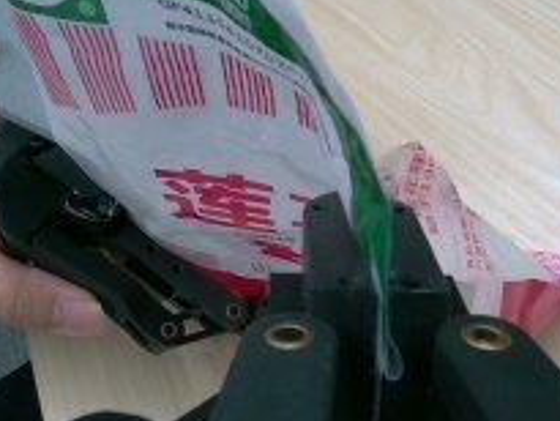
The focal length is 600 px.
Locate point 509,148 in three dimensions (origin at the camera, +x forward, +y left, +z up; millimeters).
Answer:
(256, -101, 27)

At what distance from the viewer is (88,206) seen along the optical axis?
0.184 metres

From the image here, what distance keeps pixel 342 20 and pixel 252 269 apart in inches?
8.32

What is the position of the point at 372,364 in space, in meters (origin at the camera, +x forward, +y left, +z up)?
(0.080, -0.013, -0.021)

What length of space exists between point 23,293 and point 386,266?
146 mm

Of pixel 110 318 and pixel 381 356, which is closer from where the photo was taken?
pixel 381 356

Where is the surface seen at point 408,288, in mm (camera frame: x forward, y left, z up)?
(78, -17, -10)

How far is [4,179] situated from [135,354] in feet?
0.338

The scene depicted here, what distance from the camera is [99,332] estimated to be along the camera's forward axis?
196mm

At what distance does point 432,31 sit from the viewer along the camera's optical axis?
0.316 m

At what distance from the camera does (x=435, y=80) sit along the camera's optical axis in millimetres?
294

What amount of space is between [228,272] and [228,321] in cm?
1.9

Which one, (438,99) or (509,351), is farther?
(438,99)

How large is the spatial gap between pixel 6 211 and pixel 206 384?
10.2 centimetres

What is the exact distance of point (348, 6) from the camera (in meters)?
0.351

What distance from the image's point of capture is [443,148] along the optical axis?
0.268 metres

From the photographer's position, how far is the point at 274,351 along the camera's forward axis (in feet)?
0.227

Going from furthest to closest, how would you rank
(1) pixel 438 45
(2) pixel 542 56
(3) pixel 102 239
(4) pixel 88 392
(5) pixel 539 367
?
(1) pixel 438 45 > (2) pixel 542 56 > (4) pixel 88 392 > (3) pixel 102 239 > (5) pixel 539 367

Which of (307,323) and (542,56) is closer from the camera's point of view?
(307,323)

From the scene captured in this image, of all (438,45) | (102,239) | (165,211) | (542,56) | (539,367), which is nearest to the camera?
(539,367)

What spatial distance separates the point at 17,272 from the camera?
0.193 meters

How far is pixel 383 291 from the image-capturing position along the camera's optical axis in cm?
7.8

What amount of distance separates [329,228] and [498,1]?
0.891 feet
